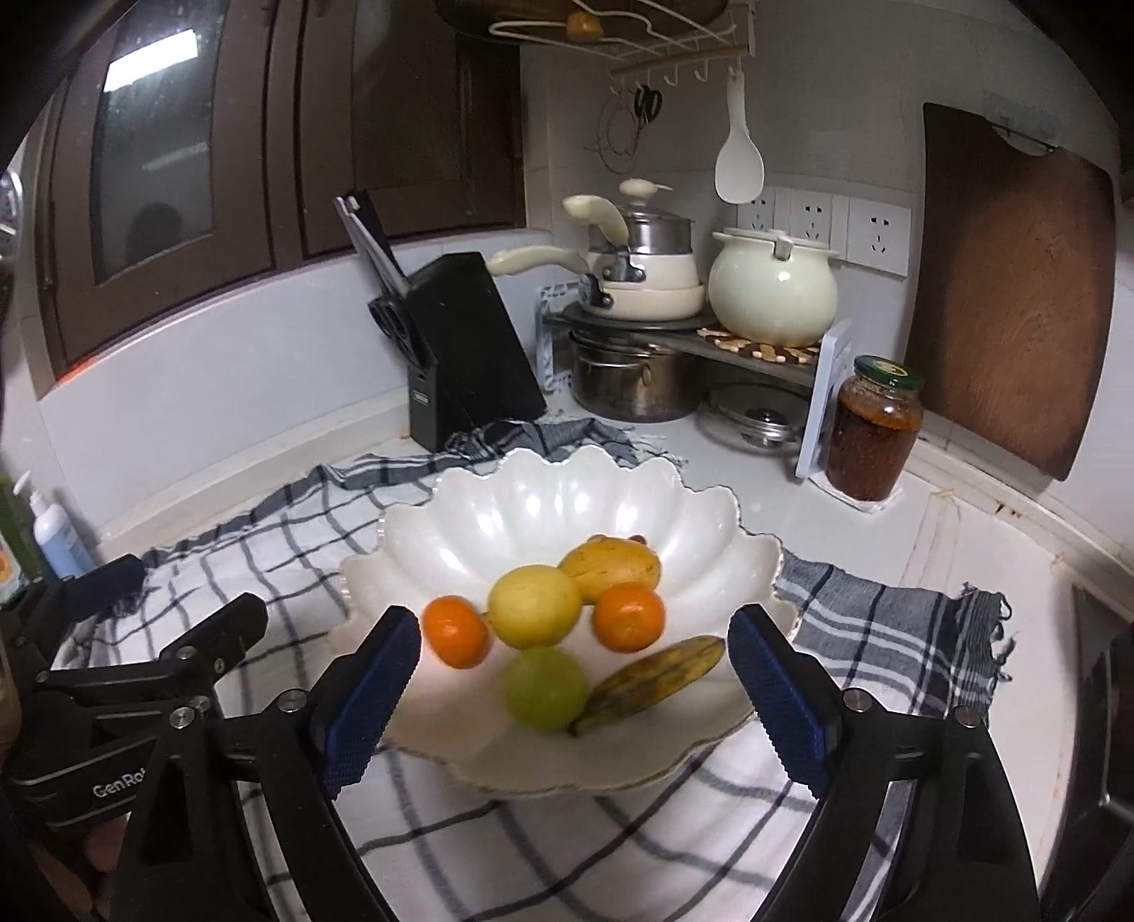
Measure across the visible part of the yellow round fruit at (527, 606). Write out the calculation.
Actual span ~ 5.9 cm
Opposite edges: (487, 612), (582, 600)
Span in pixels = sqrt((582 - 487)**2 + (612 - 600)**2) = 96 px
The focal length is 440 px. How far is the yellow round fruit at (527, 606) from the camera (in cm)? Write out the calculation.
Distance from the camera = focal length * actual span / span in pixels = 440 * 5.9 / 96 = 27.0 cm
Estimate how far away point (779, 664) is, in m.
0.081
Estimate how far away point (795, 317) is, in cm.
40.5
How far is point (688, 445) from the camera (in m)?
0.527
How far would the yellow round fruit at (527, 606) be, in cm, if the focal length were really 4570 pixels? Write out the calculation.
Distance from the camera = focal length * actual span / span in pixels = 4570 * 5.9 / 96 = 280.9 cm
